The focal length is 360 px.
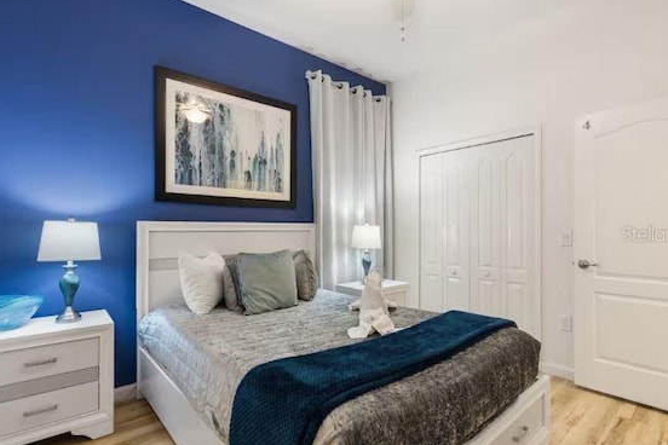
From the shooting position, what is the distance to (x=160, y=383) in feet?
6.66

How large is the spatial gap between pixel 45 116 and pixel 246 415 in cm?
219

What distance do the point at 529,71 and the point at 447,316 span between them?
92.7 inches

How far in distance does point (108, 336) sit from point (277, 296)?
100 centimetres

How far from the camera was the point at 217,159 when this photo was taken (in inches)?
113

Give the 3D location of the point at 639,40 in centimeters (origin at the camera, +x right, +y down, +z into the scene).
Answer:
(212, -126, 262)

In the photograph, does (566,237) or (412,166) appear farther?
(412,166)

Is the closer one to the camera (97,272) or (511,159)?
(97,272)

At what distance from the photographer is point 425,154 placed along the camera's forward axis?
12.8 feet

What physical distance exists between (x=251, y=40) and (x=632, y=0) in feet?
9.30

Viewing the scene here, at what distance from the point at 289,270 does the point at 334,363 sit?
1265 millimetres

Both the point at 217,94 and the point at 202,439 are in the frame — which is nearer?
the point at 202,439

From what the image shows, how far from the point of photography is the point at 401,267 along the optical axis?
13.5 feet

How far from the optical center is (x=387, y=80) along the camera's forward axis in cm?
418

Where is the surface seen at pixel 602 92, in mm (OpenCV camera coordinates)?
(1988, -962, 2781)

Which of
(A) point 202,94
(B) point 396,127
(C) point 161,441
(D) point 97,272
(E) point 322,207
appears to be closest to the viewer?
(C) point 161,441

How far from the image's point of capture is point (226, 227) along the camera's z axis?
2809 millimetres

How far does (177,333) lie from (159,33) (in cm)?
214

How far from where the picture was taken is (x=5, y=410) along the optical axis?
1.71 metres

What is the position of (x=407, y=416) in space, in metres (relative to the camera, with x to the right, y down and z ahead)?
(0.23, 0.61, 1.12)

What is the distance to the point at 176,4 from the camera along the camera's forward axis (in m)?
2.71

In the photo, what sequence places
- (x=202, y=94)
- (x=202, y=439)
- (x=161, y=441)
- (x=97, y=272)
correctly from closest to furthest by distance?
(x=202, y=439)
(x=161, y=441)
(x=97, y=272)
(x=202, y=94)

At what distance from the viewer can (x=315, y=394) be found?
1.10 metres
